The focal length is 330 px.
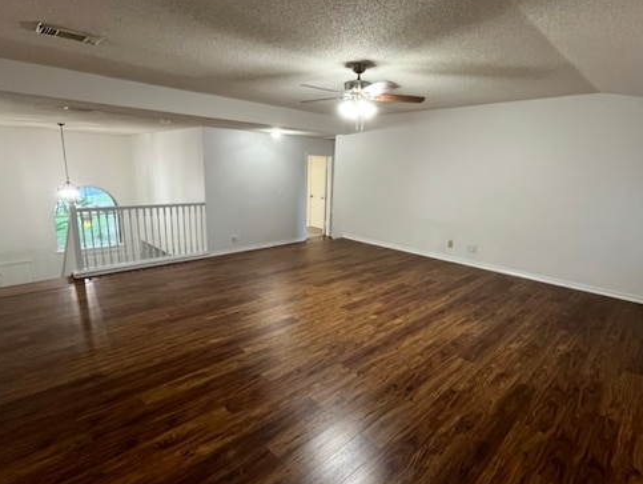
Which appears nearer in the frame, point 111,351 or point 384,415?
point 384,415

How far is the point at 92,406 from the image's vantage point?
231 cm

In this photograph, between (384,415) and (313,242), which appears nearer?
(384,415)

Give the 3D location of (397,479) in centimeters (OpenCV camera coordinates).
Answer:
(41, 127, 178)

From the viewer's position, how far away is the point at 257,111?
5.28 meters

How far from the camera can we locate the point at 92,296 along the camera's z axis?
4121mm

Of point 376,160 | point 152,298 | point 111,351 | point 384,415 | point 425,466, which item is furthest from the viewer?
point 376,160

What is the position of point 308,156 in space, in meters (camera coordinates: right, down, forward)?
(-0.28, -1.92, 7.50)

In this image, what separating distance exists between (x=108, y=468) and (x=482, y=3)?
3.32 meters

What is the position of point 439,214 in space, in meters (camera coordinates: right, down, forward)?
(2.15, -0.51, 5.94)

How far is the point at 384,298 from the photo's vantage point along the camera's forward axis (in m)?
4.25

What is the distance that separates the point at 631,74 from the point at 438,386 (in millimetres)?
3332

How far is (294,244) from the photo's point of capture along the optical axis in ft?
23.6

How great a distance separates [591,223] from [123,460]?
557 centimetres

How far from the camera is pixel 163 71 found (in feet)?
11.7

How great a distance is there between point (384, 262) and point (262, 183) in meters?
2.99

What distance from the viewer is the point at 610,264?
433 centimetres

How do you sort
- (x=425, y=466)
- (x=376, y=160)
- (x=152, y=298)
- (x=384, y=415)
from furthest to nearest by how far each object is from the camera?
1. (x=376, y=160)
2. (x=152, y=298)
3. (x=384, y=415)
4. (x=425, y=466)

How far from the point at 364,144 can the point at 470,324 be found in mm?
4480

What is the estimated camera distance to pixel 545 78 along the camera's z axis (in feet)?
11.2

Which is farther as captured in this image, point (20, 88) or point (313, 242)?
point (313, 242)

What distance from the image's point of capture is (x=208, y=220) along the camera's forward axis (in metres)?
6.24

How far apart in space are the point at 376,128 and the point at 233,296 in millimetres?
4367
